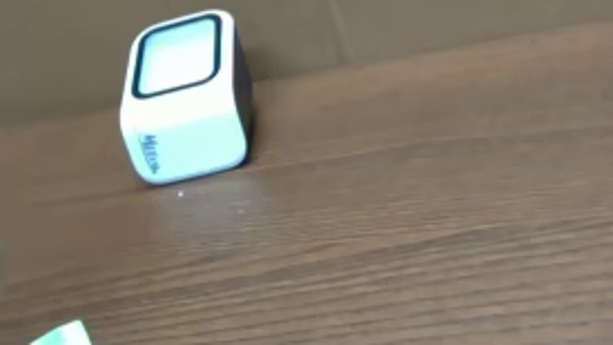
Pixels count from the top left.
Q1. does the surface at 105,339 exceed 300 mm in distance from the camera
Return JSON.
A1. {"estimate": true}

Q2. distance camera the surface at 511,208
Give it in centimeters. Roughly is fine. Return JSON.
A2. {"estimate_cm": 41}

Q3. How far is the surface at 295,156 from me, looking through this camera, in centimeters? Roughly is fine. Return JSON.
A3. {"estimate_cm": 53}

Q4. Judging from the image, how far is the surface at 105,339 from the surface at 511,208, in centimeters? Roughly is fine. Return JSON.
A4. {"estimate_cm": 24}

